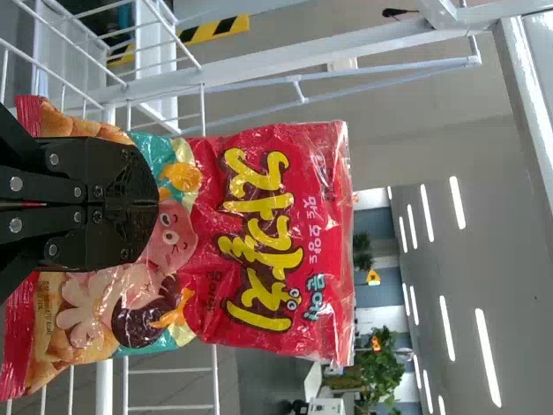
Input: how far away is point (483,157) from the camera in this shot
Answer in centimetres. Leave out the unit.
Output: 158.6
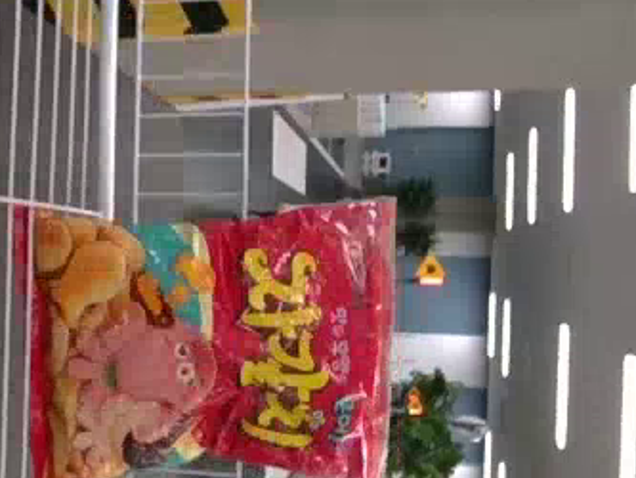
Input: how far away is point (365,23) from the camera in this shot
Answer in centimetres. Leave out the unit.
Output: 160.5
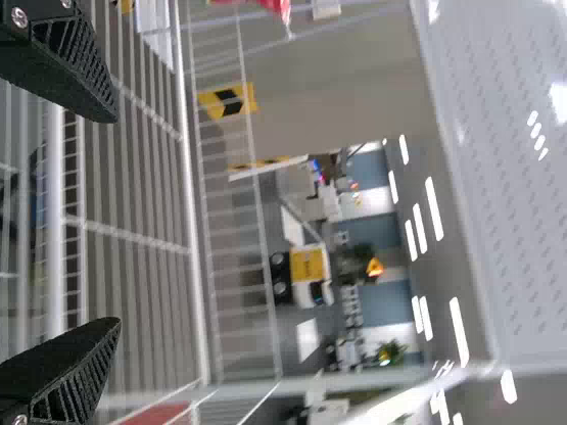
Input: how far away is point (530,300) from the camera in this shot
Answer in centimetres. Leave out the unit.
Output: 44.1
